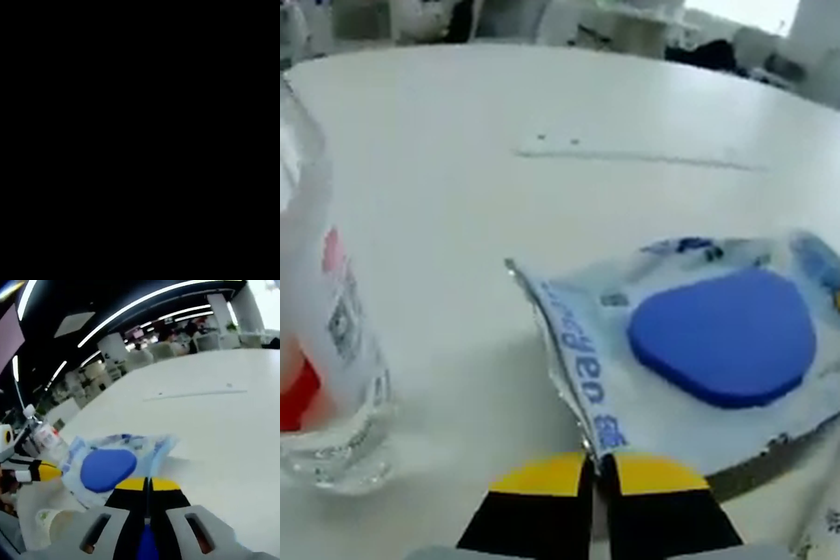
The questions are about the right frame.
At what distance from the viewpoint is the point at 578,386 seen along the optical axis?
0.13 metres

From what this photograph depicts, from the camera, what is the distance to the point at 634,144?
400mm

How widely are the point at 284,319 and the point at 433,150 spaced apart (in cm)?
31.2

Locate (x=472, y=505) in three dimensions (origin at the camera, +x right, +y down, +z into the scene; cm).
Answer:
(-3.5, 8.7, 13.4)

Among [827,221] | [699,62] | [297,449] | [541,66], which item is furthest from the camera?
[699,62]

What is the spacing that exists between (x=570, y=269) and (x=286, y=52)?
2.87 m

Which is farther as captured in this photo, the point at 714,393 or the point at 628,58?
the point at 628,58

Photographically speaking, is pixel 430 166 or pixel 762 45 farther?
pixel 762 45

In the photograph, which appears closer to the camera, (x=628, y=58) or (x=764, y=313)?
(x=764, y=313)

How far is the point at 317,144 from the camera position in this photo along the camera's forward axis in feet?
0.24

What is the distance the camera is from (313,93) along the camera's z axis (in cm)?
47.4

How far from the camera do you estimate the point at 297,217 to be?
65mm

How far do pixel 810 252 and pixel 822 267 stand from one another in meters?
0.01

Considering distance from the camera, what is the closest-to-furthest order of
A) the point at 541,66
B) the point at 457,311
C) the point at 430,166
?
the point at 457,311
the point at 430,166
the point at 541,66

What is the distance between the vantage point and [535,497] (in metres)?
0.09

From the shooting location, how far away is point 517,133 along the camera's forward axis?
38.8cm

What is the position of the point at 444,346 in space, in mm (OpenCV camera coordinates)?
(-57, 33, 188)

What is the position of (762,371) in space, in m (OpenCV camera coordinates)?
(0.087, 0.040, 0.152)

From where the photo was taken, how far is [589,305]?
0.17 metres

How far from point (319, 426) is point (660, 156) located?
1.248 ft

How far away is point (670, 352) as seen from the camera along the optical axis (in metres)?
0.16

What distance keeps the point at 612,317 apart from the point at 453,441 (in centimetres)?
8.7

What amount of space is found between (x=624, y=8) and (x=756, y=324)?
3513 millimetres
